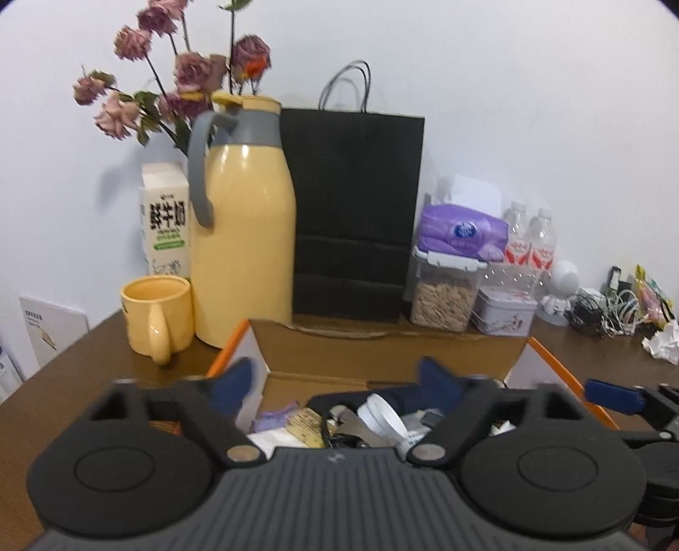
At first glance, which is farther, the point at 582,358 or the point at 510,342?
the point at 582,358

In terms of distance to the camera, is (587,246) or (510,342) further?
(587,246)

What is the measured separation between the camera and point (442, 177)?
0.54 meters

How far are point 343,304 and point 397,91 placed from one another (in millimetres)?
399

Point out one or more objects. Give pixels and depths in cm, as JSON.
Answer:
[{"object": "yellow mug", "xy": [157, 314], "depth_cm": 30.7}, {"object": "purple packet", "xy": [272, 420], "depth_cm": 21.4}, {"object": "yellow thermos", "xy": [244, 237], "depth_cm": 34.5}, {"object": "milk carton", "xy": [166, 221], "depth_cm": 42.3}, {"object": "white round lid", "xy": [384, 418], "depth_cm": 19.9}, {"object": "open cardboard box", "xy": [382, 352], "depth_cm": 32.8}]

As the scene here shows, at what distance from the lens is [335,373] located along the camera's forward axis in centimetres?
33.8

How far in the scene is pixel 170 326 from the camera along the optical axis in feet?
1.11

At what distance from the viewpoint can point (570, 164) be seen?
19.83 inches

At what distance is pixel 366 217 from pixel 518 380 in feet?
1.03

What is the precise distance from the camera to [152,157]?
1.827 ft

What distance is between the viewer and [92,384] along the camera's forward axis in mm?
264

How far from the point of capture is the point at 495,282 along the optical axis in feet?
1.80

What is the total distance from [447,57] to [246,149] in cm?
43.8

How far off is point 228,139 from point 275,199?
0.305 feet

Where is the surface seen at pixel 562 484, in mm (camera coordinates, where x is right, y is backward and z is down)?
(44, -40, 39)

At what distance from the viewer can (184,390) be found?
8.6 centimetres

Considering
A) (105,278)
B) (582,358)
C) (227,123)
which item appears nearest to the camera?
(227,123)

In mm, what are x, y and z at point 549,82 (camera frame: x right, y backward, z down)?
(447, -450, -424)
